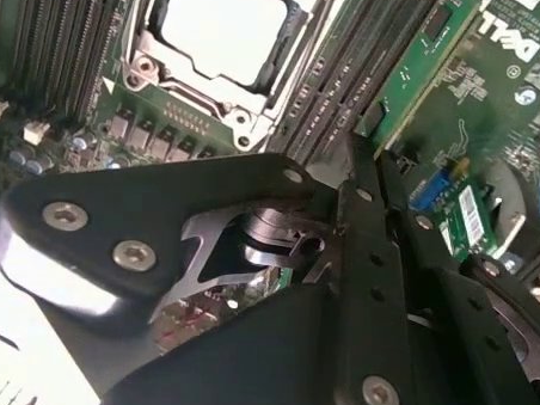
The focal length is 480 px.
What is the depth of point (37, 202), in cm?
7.4
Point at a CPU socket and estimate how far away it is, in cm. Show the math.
Position in the image: (228, 16)
Edges: (136, 0), (319, 46)
Apparent size = sqrt((319 - 136)**2 + (46 - 0)**2) = 189 px
Physical size ~ 7.7 cm
Distance = focal length * physical size / apparent size = 480 * 7.7 / 189 = 19.6 cm
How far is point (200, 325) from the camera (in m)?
0.264
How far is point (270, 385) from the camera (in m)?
0.068
